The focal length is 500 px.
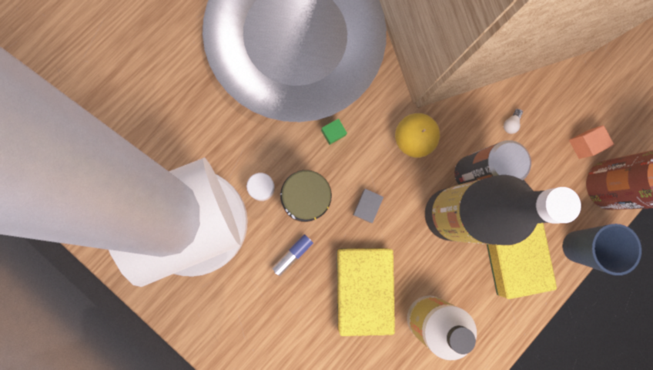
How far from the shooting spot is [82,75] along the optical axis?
2.291 feet

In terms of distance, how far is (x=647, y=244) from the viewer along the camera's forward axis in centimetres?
142.1

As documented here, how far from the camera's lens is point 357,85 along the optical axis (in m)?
0.711

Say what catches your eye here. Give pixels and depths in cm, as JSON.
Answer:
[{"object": "can", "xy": [494, 163], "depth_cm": 58.9}, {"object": "sponge", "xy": [523, 266], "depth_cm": 67.9}, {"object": "block", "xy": [591, 142], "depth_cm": 70.1}]

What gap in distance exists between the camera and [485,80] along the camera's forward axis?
689mm

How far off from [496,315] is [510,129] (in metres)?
0.267

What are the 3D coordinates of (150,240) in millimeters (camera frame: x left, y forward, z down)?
(145, 408, 46)

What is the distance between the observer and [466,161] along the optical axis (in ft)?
2.220

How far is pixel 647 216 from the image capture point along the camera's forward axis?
1428mm

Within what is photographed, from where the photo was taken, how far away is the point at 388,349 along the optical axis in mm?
695

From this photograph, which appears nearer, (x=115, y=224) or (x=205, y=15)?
(x=115, y=224)

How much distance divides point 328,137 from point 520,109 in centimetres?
28.3

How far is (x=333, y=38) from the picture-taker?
0.723 metres

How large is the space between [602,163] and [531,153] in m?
0.098

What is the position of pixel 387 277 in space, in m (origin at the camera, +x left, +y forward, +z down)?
(-0.083, 0.670, 0.124)

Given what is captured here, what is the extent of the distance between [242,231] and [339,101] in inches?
8.96

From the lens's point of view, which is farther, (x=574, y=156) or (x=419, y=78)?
(x=574, y=156)

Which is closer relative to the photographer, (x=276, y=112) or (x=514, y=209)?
(x=514, y=209)
